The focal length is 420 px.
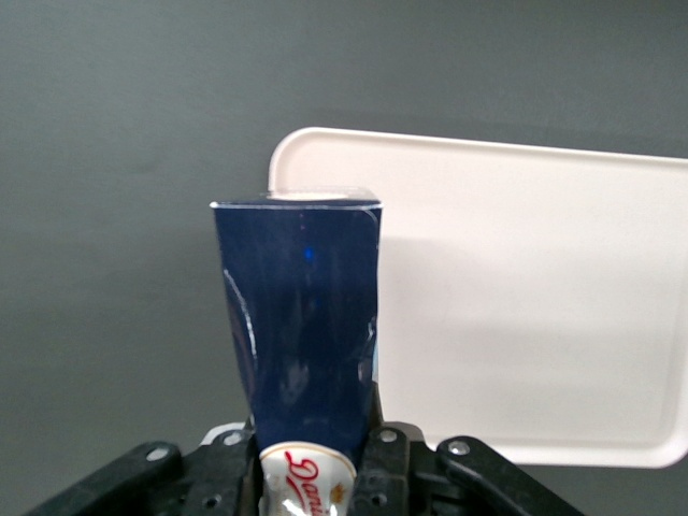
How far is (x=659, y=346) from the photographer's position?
0.369 metres

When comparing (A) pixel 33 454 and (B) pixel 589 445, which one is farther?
(B) pixel 589 445

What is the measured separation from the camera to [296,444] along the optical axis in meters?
0.115

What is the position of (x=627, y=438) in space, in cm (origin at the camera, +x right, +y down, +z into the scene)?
(25.5, 15.9, 37.8)

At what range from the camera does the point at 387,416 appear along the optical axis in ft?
1.181

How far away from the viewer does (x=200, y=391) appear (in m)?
0.350

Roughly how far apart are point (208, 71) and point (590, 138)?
31.6 centimetres

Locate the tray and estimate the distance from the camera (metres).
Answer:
(516, 312), 0.356 metres

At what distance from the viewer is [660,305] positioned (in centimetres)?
36.4

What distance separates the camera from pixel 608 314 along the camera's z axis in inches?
14.24

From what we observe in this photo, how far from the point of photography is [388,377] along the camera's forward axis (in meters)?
0.356

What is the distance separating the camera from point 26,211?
325 mm

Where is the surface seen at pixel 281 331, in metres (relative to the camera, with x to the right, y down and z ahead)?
(-0.017, 0.018, 0.108)

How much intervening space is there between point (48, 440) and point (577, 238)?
476mm

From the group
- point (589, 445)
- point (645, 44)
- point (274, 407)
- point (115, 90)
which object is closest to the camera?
point (274, 407)

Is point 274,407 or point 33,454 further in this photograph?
point 33,454

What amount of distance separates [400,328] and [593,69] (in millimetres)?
266

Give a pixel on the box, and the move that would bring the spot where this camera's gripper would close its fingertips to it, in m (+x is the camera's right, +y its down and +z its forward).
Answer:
[305,312], offset (0.002, -0.040, -0.057)

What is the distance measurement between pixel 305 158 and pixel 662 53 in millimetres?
306
